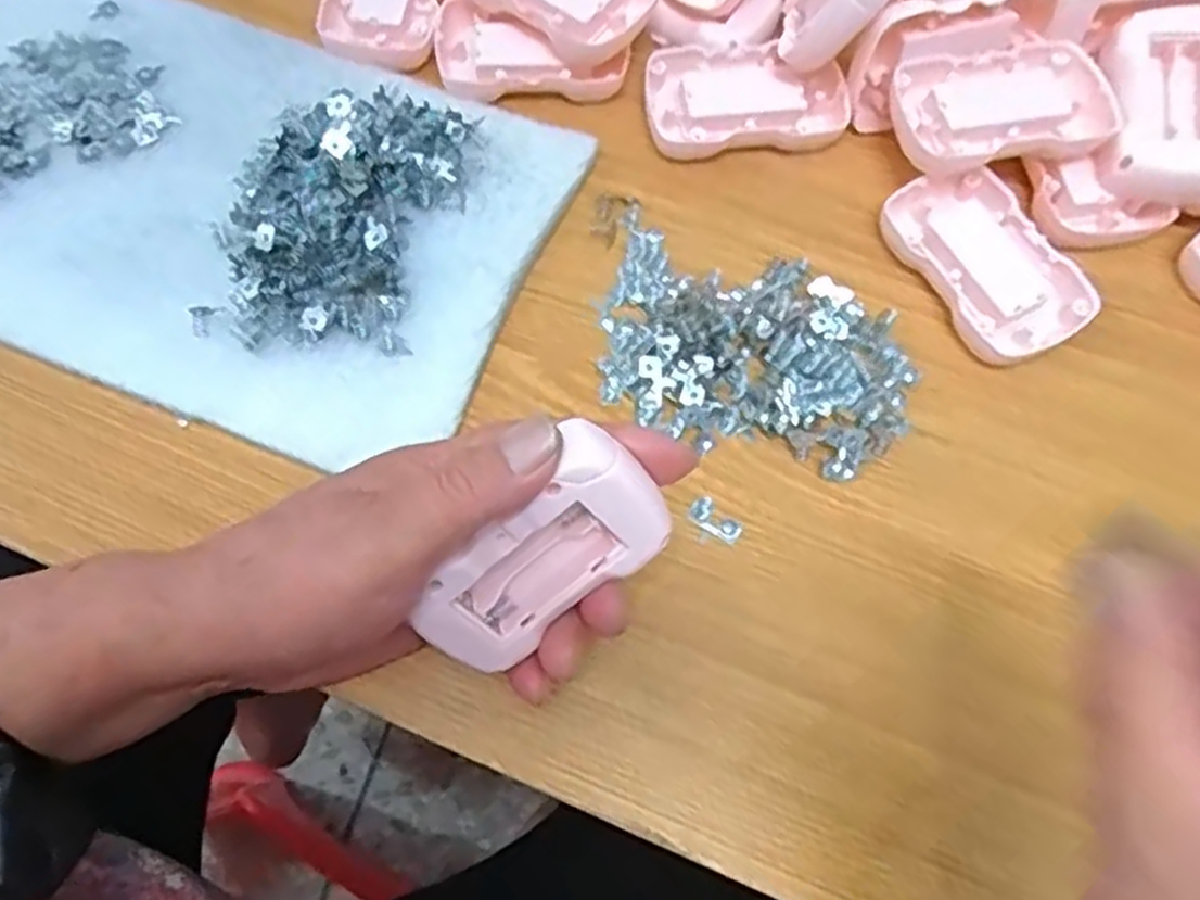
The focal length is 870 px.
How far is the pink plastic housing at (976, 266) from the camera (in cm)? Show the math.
Edge pixels: (917, 177), (1053, 348)
True size: about 9.1 cm
Apparent size = sqrt((1053 - 917)^2 + (348 - 177)^2) = 218 px
Distance = focal length * true size / apparent size = 870 * 9.1 / 218 = 36.3 cm
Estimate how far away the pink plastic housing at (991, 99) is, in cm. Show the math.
Edge pixels: (893, 123), (1114, 93)
True size: about 9.6 cm
Apparent size = sqrt((1114 - 893)^2 + (123 - 93)^2) = 223 px
Distance = focal length * true size / apparent size = 870 * 9.6 / 223 = 37.5 cm
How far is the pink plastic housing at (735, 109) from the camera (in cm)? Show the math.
Edge pixels: (644, 107), (848, 90)
True size: about 9.2 cm
Apparent size = sqrt((848 - 644)^2 + (107 - 90)^2) = 205 px
Distance = focal length * true size / apparent size = 870 * 9.2 / 205 = 39.0 cm
